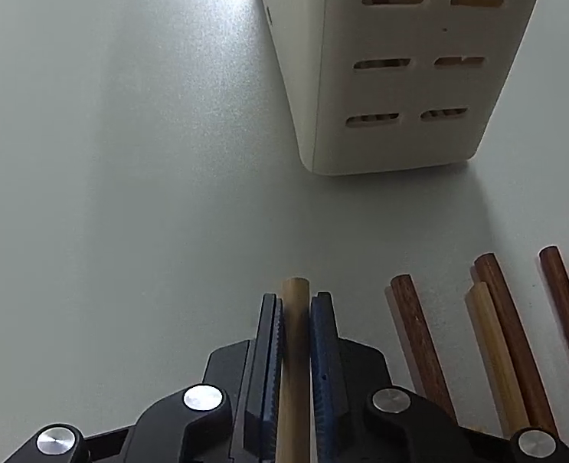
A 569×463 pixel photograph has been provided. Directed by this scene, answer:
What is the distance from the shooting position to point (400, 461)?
71mm

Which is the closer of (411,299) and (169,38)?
(411,299)

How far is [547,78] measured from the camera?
0.746 feet

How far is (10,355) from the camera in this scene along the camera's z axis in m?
0.141

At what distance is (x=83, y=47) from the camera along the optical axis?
0.763 ft

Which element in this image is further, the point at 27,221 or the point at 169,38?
the point at 169,38

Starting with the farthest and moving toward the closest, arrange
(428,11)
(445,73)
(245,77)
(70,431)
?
(245,77) > (445,73) > (428,11) > (70,431)

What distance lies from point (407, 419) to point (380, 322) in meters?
0.078

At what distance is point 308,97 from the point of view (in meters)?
0.153

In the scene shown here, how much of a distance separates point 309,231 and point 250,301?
0.035 meters

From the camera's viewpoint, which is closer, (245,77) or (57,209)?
(57,209)

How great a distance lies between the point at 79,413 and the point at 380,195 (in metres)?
0.135

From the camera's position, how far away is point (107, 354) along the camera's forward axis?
0.144m

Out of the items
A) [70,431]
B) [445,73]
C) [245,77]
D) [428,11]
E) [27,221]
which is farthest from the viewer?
[245,77]

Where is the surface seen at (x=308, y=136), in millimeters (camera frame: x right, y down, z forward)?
(9, -34, 167)

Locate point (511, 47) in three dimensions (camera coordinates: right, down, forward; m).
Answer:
(0.076, -0.060, 0.136)

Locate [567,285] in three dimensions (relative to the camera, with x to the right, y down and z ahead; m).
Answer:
(0.107, 0.022, 0.156)

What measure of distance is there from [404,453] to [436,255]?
0.349ft

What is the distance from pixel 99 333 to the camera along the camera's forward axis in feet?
0.486

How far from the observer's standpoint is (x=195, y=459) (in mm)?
71

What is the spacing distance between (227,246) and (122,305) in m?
0.043

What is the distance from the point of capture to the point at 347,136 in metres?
0.160

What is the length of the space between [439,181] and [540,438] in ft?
0.437
